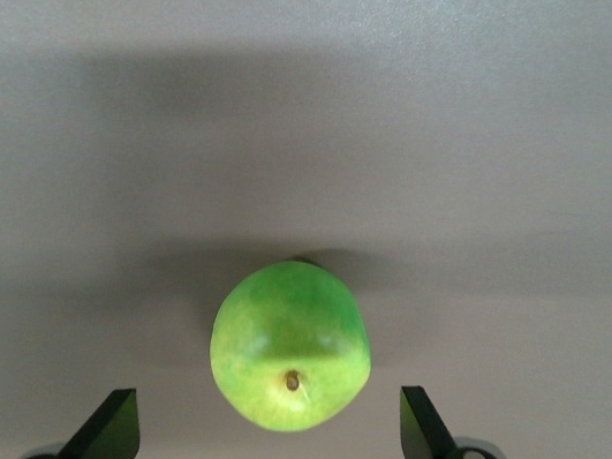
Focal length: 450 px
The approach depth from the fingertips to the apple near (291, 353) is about 36 mm.
